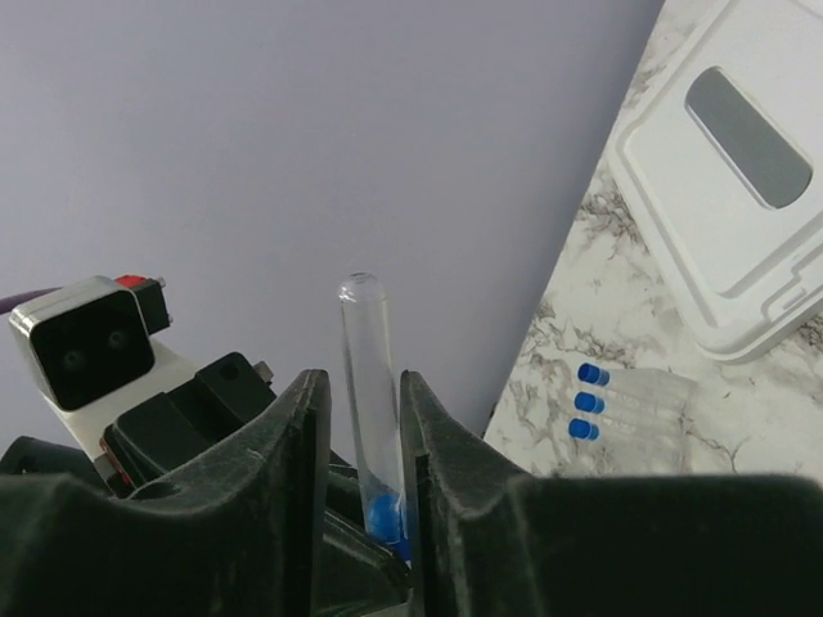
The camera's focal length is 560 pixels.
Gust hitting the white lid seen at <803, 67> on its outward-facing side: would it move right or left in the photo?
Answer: left
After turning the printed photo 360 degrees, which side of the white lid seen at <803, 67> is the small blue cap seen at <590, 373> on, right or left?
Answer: left
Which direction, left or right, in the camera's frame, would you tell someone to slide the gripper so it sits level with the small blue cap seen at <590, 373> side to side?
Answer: right
